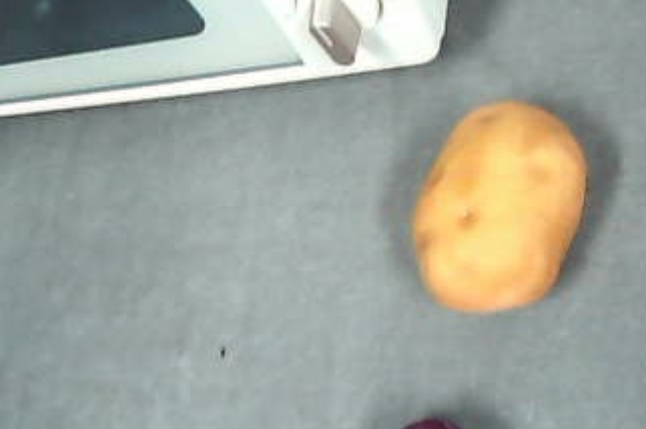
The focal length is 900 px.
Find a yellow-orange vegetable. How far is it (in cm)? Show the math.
Pixel: (500, 203)
Endpoints: (458, 308), (540, 110)
Size in pixels = √((540 − 458)² + (308 − 110)²) = 214 px
Actual size ≈ 8.8 cm
Distance from the camera = focal length × actual size ÷ size in pixels = 900 × 8.8 ÷ 214 = 37.0 cm
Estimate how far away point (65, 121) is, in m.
0.556
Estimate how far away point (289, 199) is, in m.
0.466
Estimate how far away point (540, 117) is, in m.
0.373
